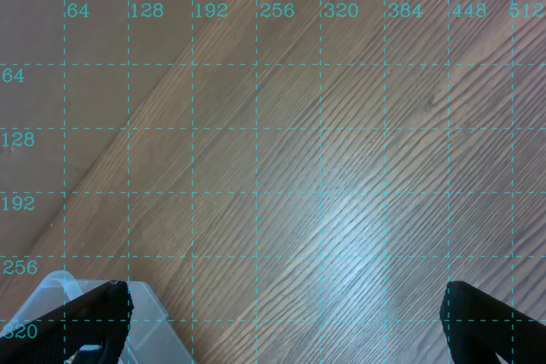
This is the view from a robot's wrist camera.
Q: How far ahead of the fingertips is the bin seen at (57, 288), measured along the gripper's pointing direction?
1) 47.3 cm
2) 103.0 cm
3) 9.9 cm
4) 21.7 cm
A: 4
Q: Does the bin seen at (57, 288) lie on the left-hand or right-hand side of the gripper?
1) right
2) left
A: 2
